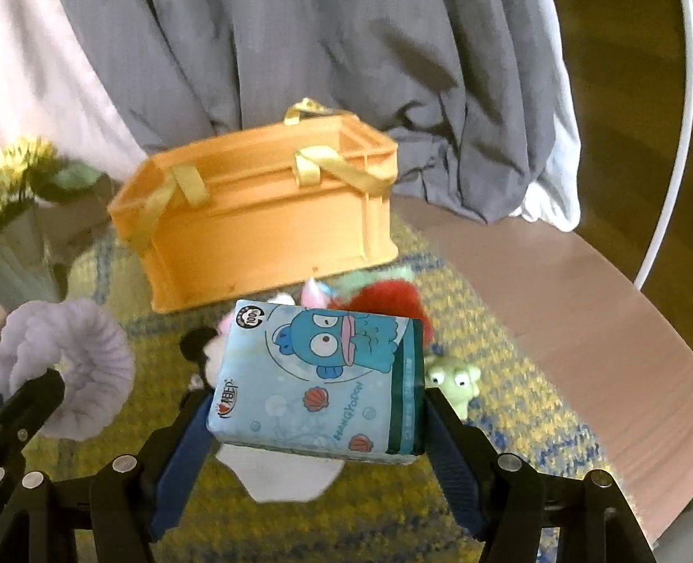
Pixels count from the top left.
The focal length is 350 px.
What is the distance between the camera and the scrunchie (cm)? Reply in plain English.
From where the picture was taken, the scrunchie is about 12.0 cm away.
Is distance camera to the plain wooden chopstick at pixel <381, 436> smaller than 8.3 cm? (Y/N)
I can't answer that: there isn't a plain wooden chopstick in the photo.
